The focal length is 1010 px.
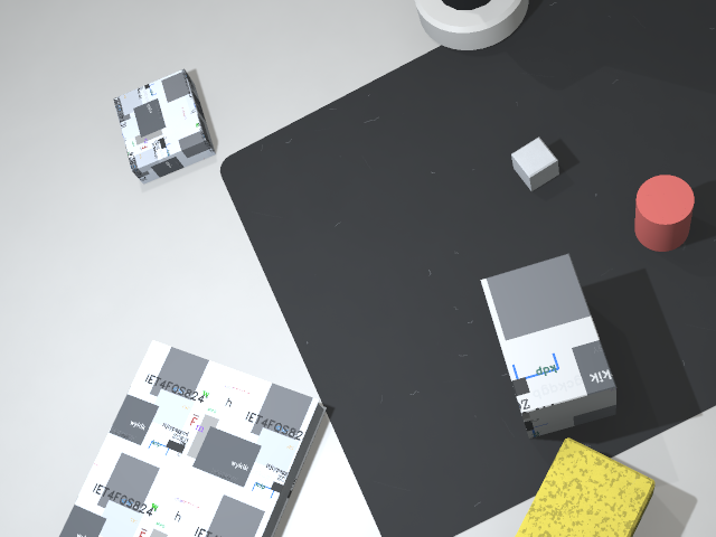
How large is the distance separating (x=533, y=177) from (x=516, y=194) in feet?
0.095

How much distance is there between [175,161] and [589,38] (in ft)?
1.300

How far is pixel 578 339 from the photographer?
732 mm

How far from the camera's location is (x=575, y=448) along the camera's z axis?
0.740 metres

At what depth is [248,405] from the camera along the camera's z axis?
2.708 feet

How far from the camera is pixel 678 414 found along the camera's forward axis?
2.532ft

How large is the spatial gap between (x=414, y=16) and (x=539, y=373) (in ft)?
1.327

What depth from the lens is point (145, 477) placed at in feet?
2.694

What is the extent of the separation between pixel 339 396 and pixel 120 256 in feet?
0.845

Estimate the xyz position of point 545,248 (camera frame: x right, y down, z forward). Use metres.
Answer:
(0.156, -0.016, 0.847)

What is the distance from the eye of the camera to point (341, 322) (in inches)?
33.97

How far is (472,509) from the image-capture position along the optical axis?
2.554 ft

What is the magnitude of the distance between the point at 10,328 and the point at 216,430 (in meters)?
0.248

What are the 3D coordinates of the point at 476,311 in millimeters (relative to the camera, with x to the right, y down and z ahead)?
(98, 36, 840)

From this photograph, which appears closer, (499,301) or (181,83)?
(499,301)

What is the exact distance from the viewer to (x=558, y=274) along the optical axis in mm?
754

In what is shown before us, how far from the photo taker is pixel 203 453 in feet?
2.684

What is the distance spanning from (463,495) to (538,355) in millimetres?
133

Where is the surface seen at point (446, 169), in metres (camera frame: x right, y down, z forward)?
(0.079, -0.088, 0.897)
